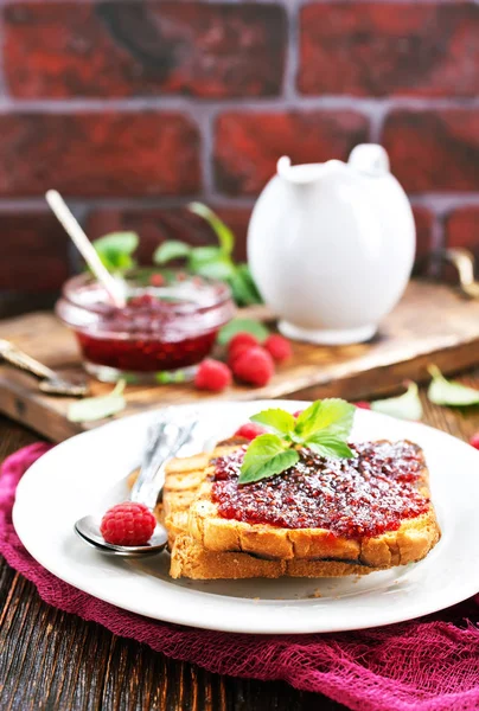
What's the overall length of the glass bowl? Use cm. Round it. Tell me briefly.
9 centimetres end to end.
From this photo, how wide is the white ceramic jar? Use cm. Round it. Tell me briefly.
Something like 9 centimetres.
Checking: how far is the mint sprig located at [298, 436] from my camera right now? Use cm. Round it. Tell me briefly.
The depth is 62 centimetres.
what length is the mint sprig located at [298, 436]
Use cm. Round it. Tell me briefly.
Best guess, 5 centimetres.
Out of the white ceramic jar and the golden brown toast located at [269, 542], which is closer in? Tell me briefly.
Looks like the golden brown toast.
